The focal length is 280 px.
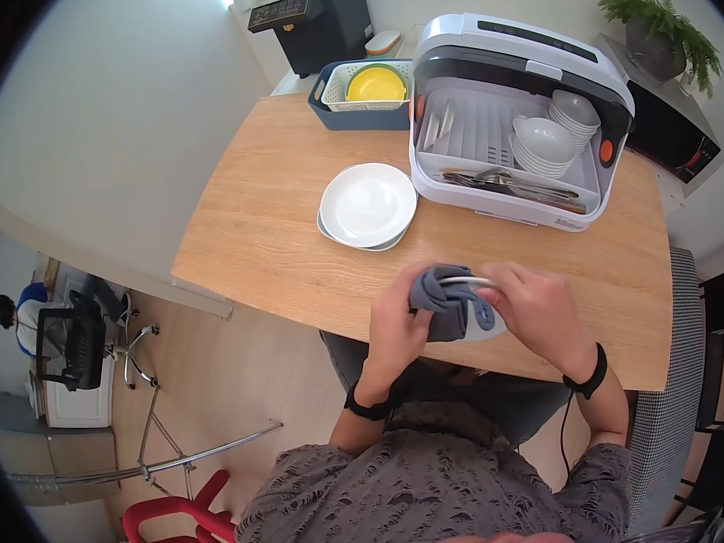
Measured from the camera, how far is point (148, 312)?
1704 mm

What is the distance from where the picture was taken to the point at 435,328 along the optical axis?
32.6 cm

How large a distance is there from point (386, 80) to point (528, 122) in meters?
0.319

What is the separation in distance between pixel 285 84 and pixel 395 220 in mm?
845

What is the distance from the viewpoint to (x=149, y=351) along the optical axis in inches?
61.17

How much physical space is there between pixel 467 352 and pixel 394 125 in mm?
473

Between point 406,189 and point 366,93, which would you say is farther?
point 366,93

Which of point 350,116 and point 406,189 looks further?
point 350,116

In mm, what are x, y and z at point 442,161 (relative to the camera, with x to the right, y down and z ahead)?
(137, -193, 445)

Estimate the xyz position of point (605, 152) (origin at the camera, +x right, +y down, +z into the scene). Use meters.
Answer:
(0.439, -0.224, 0.324)

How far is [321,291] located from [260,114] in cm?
57.8

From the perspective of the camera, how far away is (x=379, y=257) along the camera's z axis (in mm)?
489

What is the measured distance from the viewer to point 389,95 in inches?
20.90

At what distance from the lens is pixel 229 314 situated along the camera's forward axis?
1.417 meters

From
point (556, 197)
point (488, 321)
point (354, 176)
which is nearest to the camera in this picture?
point (488, 321)

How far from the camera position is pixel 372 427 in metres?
0.350

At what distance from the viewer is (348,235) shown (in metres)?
0.493

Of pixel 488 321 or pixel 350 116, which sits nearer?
pixel 488 321

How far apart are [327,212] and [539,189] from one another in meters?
0.393

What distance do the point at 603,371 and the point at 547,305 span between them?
0.134 m

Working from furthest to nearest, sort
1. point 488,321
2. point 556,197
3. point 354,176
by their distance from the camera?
point 354,176 > point 556,197 > point 488,321

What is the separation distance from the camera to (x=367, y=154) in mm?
571

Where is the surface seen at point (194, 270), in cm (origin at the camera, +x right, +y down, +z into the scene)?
(-41.1, -0.3, 59.0)
